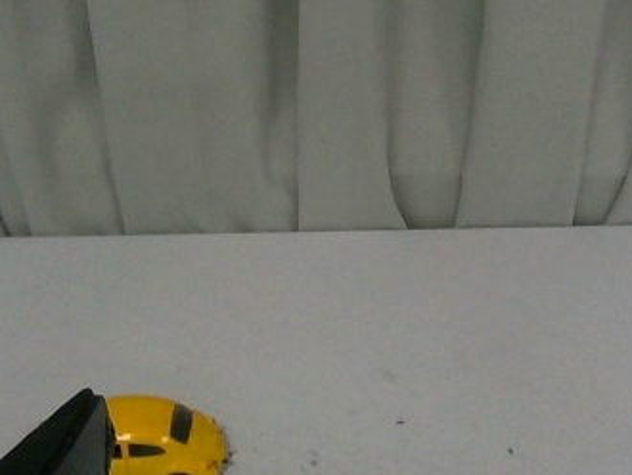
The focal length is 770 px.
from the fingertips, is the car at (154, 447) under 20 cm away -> no
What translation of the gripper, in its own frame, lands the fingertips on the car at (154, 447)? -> 8.7 cm left, then 19.8 cm down, then 17.9 cm forward
